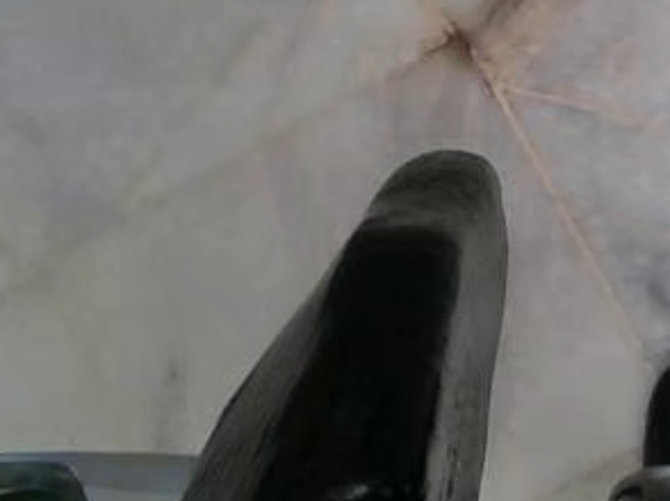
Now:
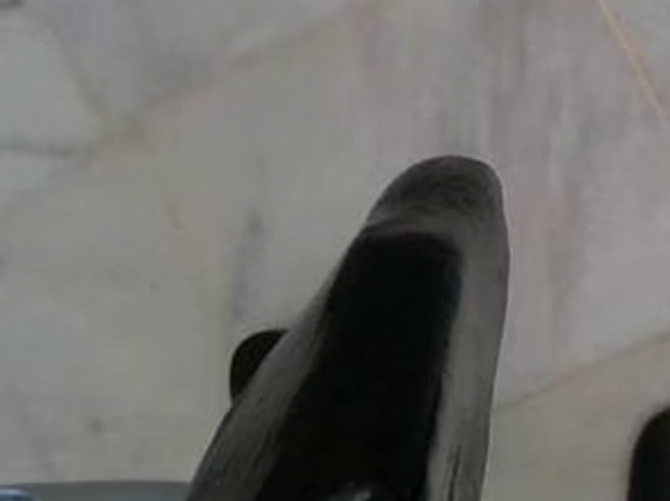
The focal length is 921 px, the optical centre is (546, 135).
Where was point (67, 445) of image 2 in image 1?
out of view
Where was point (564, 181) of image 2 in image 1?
hidden
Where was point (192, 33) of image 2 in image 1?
[99, 173]
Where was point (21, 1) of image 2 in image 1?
out of view
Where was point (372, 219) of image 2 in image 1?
on the gripper
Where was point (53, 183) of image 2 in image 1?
out of view
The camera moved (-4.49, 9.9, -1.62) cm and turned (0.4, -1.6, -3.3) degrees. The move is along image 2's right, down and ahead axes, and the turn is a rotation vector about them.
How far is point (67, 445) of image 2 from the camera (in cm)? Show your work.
Same point in image 1: out of view, so can't triangulate
Estimated depth ≈ 70.8 cm
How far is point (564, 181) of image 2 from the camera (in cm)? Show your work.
Same point in image 1: hidden, so can't triangulate
Estimated depth ≈ 67.6 cm
